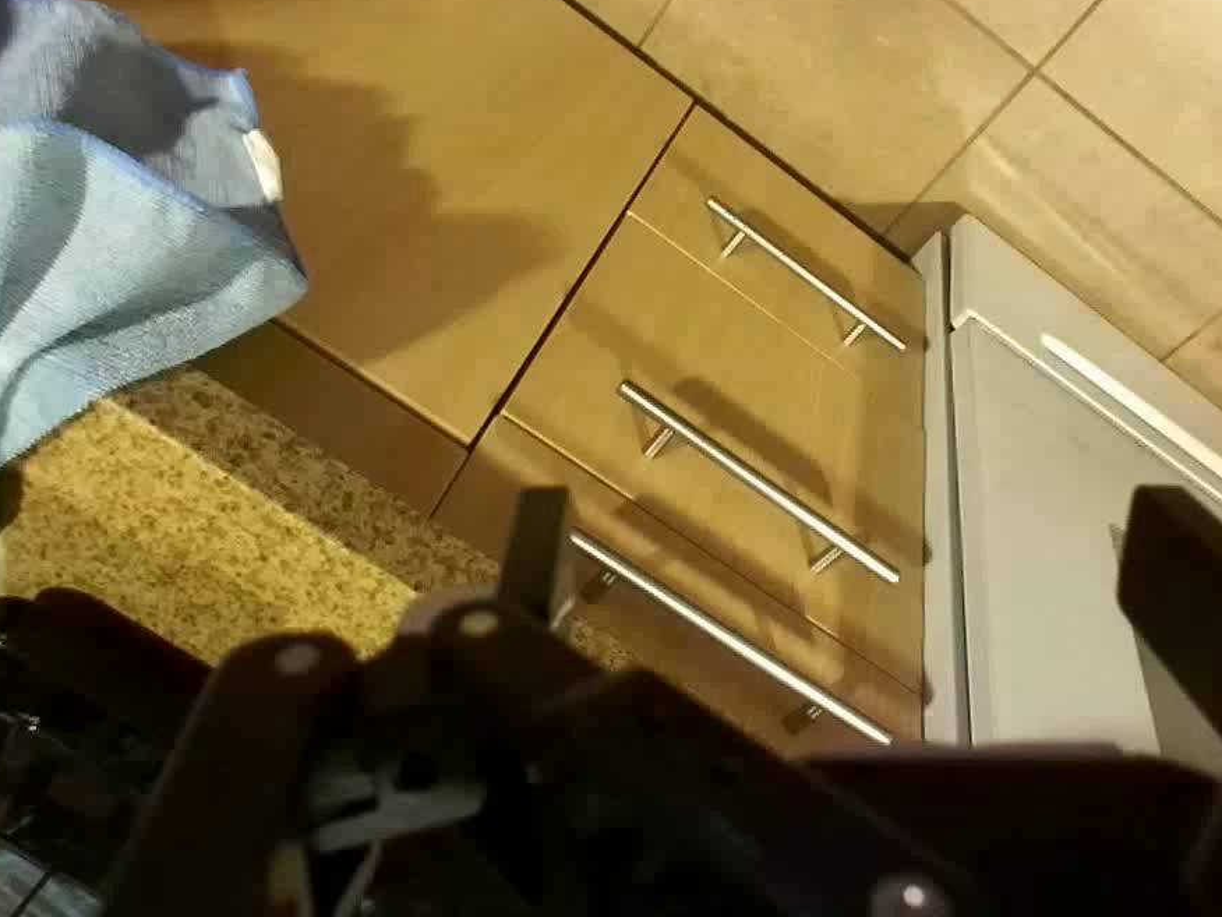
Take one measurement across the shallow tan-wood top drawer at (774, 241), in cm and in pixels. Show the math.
Physical size ≈ 30.4 cm
Endpoints: (663, 158), (922, 352)
Size in pixels = √((922 − 663)² + (352 − 158)²) = 324 px
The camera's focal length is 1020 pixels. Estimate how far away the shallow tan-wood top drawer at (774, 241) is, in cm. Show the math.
Depth = focal length × physical size ÷ size in pixels = 1020 × 30.4 ÷ 324 = 95.7 cm
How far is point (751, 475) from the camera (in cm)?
60.3
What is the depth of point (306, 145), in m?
0.62
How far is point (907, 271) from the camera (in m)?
1.09
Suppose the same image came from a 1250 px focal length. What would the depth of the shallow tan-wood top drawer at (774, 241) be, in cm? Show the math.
Depth = focal length × physical size ÷ size in pixels = 1250 × 30.4 ÷ 324 = 117.3 cm
